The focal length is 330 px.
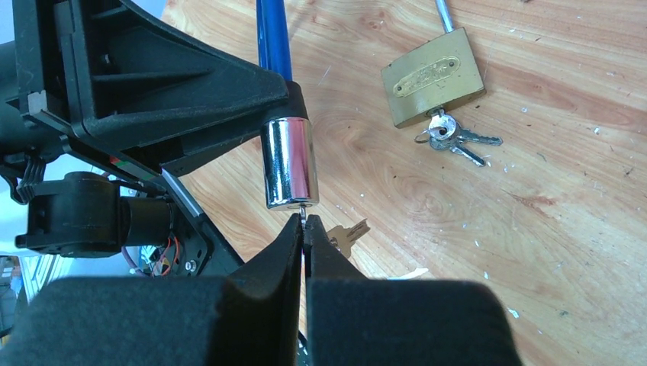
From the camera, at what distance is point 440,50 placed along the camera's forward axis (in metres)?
0.232

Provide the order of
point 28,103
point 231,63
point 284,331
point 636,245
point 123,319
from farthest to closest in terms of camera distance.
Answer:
point 636,245 > point 231,63 > point 28,103 > point 284,331 > point 123,319

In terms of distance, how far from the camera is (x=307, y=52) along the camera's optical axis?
33.1cm

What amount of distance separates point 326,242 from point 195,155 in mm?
97

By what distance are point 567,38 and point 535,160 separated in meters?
0.077

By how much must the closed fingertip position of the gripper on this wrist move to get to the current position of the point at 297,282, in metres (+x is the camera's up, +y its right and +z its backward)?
(-0.004, 0.001, 0.074)

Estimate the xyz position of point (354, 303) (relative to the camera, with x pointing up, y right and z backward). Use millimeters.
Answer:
(-12, 3, -33)

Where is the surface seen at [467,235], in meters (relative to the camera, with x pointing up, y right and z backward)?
(-0.037, 0.101, -0.224)

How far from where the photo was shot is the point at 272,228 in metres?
0.335

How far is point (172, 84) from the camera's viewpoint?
14.6 cm

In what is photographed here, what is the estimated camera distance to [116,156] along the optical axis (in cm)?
14.7

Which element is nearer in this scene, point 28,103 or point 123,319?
point 123,319

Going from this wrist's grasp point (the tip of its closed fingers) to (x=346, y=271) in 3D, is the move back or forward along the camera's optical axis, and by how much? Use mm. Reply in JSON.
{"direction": "back", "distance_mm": 64}

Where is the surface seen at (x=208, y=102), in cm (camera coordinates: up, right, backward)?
(3.4, -4.9, -14.3)

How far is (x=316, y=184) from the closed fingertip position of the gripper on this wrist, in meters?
0.018

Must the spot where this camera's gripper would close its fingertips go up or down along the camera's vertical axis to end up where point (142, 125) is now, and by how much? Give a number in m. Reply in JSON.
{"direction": "up", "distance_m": 0.042}

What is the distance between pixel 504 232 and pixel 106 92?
0.232 meters

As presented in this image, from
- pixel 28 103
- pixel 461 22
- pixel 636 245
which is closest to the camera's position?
pixel 28 103

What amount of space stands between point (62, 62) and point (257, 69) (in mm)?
81

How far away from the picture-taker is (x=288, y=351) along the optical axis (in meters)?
0.069

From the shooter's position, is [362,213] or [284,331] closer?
[284,331]

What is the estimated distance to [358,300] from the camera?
0.033m

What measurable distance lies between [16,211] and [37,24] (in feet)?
0.857

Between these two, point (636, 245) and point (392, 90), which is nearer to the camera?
point (636, 245)

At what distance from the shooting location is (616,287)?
0.177 meters

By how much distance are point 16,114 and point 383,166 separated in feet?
0.733

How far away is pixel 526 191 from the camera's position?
8.10 inches
